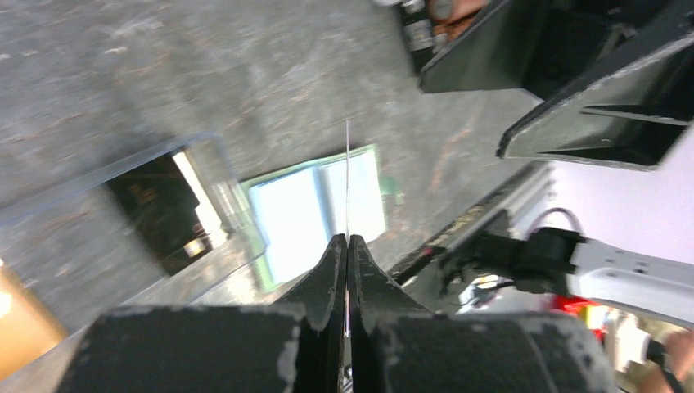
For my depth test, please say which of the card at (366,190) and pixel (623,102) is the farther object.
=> That's the card at (366,190).
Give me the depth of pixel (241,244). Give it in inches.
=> About 12.3 in.
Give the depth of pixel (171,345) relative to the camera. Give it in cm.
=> The camera is 3.1 cm from pixel (171,345).
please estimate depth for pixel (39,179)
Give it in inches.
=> Around 8.6 in.
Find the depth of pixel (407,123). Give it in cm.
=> Estimated at 43.6 cm.
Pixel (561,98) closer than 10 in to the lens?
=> Yes
